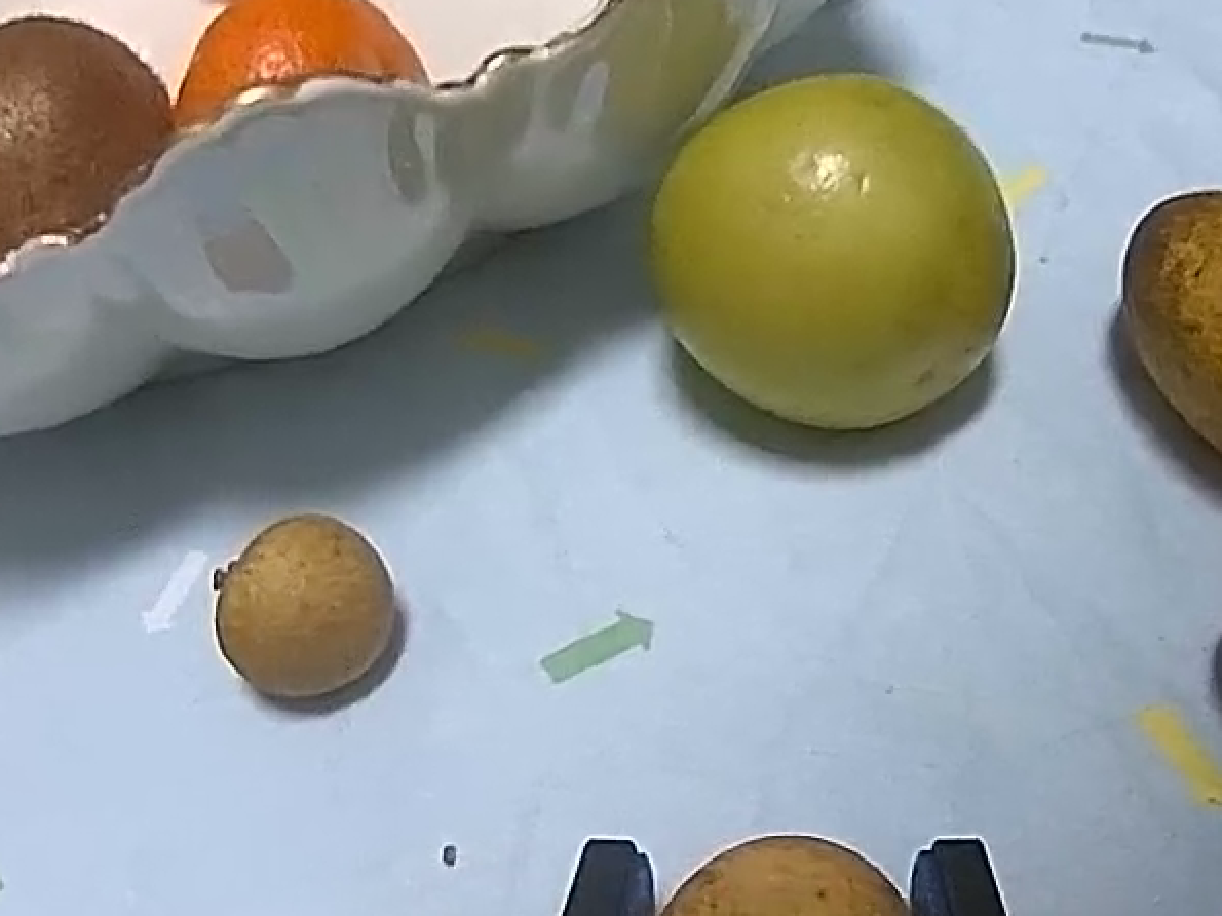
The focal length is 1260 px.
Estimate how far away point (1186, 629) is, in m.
0.151
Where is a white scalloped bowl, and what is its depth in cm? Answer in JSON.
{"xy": [304, 270], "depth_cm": 14.2}
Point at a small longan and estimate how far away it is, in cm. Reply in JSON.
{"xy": [304, 602], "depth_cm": 14.2}
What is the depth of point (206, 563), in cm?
16.6
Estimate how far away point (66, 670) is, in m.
0.156
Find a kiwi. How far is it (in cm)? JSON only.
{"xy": [27, 142], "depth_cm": 14.6}
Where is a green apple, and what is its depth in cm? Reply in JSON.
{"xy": [828, 247], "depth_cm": 14.8}
